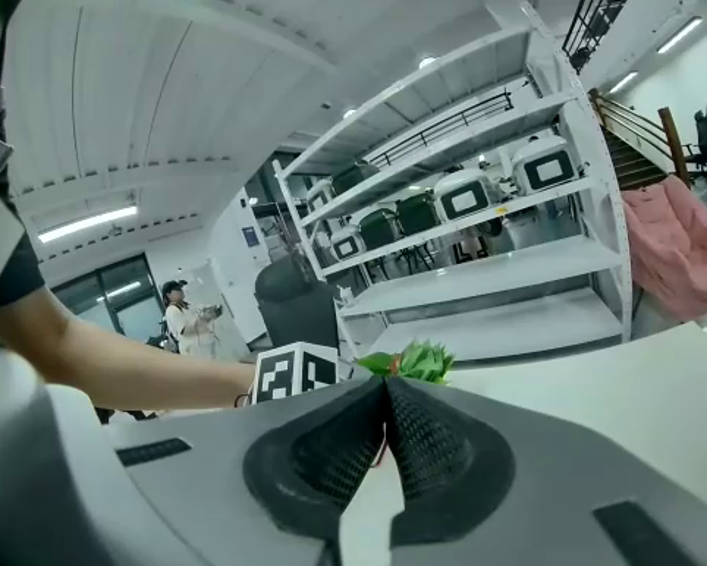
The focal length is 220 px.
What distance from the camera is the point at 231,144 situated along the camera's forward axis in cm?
233.4

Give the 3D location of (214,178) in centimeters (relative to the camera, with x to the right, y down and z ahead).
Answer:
(-206.1, -147.4, 281.1)

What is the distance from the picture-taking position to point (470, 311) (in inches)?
71.59

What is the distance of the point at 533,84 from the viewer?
0.85 m

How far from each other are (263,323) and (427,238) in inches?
157.83

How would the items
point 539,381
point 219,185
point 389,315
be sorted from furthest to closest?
point 219,185 > point 389,315 > point 539,381

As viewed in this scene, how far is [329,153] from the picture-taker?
1.52 meters

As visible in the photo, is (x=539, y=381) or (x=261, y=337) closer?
(x=539, y=381)

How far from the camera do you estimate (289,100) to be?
190.5 cm

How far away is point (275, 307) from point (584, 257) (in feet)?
5.42

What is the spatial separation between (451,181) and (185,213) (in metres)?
4.39

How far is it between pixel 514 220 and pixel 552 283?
2.99m

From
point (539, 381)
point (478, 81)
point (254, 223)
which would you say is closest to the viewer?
point (539, 381)

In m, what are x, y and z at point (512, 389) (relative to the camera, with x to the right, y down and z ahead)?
(0.286, 0.204, 0.325)

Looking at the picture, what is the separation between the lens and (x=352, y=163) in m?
1.42

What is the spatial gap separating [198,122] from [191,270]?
8.439ft

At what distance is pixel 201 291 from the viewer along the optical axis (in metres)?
3.56

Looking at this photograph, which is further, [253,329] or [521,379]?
[253,329]

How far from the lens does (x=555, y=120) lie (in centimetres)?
81.5

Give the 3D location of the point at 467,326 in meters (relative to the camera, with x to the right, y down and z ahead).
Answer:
(0.923, 0.370, 1.653)

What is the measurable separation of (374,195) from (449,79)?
0.95 metres

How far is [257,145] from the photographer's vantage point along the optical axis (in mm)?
2424

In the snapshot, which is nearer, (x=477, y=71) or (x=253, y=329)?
(x=477, y=71)
